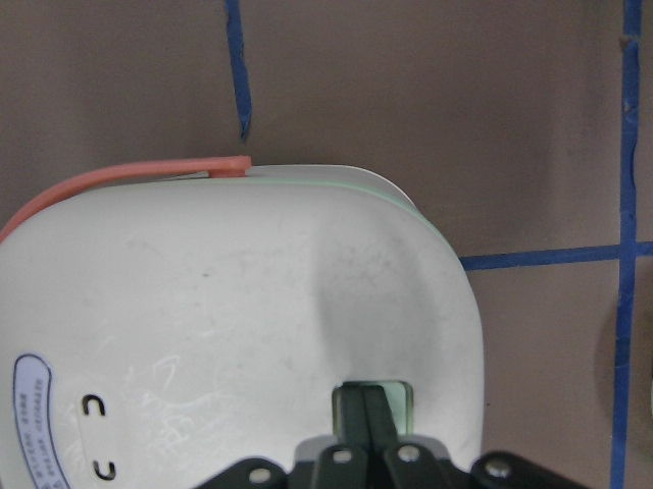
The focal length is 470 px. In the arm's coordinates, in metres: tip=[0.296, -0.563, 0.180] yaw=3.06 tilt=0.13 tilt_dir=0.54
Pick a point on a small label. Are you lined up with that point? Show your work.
Small label: at (33, 377)
Going straight down, the gripper lands at: (372, 285)
Error right in the image: about -0.112 m
Error up in the image: about 0.017 m (measured parallel to the ground, though from here the point appears below the landing spot)
Image right, in the arm's axes = (cos(yaw), sin(yaw)) = (cos(3.06), sin(3.06)) = (-0.997, 0.082)
Image up, in the arm's axes = (-sin(yaw), cos(yaw)) = (-0.082, -0.997)
Move = error right * image right + error up * image up = -0.112 * (-0.997, 0.082) + 0.017 * (-0.082, -0.997) = (0.110, -0.026) m
Goal = tip + move = (0.296, -0.563) + (0.110, -0.026) = (0.406, -0.589) m
Distance to move = sqrt(0.110^2 + (-0.026)^2) = 0.113 m
Lined up (within 0.02 m)? 0.113 >= 0.02, so no
